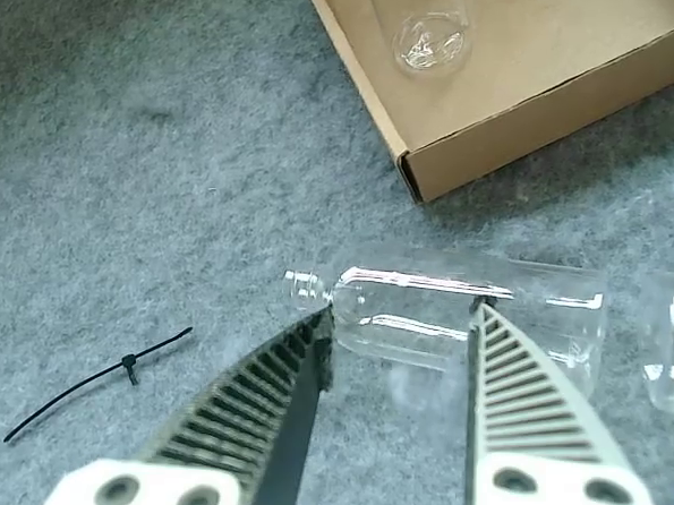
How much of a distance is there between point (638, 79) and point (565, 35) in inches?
1.94

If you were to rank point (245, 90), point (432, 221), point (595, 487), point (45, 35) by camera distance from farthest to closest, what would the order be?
point (45, 35), point (245, 90), point (432, 221), point (595, 487)

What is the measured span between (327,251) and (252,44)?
134mm

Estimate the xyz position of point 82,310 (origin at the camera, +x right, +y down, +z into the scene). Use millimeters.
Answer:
(-128, 29, 260)

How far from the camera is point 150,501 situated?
7.3 cm

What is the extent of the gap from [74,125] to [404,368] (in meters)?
0.246

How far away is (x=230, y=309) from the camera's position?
23.2 centimetres

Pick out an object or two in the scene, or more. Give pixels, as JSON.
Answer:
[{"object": "clear plastic bottle", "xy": [529, 305]}]

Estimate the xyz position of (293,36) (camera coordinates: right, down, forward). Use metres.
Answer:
(-0.023, -0.115, 0.273)

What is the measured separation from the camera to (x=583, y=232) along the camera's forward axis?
0.192m

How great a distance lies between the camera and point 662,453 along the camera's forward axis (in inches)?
6.41

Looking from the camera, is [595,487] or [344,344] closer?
[595,487]

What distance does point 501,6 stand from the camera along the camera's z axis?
0.772ft

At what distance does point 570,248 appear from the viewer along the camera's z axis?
19.2cm

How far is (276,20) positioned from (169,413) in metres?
0.209

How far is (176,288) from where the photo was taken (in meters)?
0.246

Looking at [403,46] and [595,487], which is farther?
[403,46]

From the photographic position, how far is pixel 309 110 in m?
0.253
